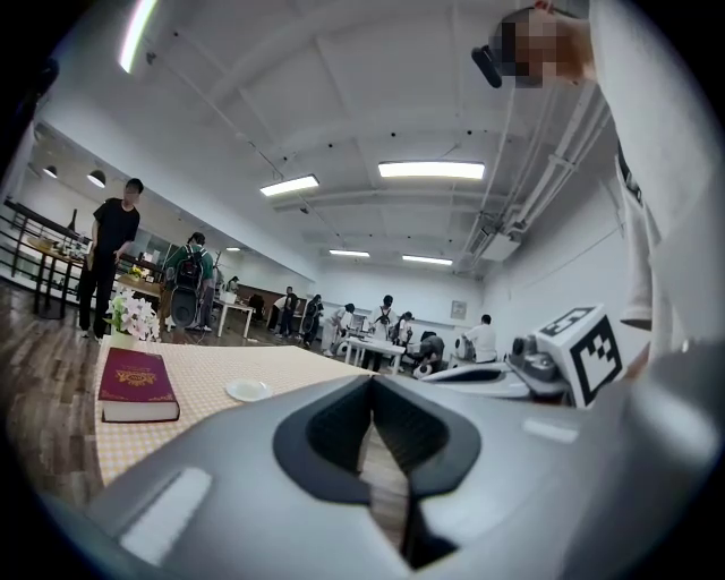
the surface at (354, 228) observed depth	4.09 meters.
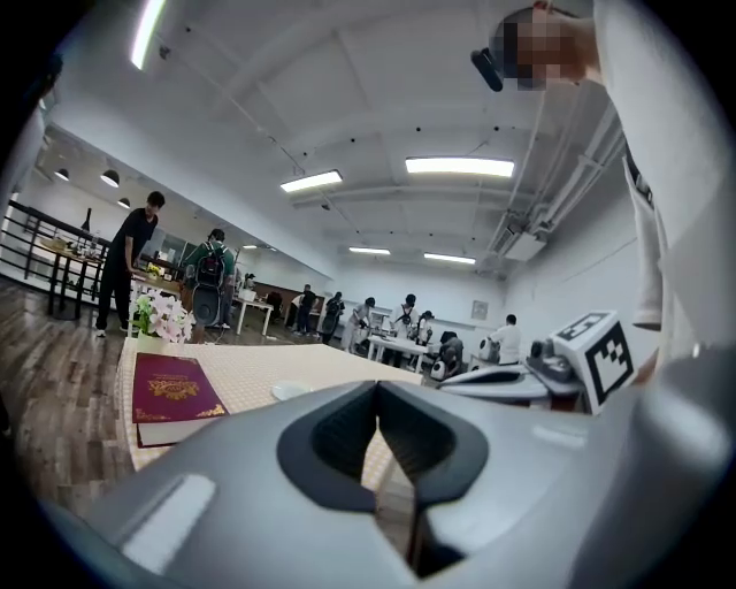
the surface at (343, 451) observed depth	0.07 meters.
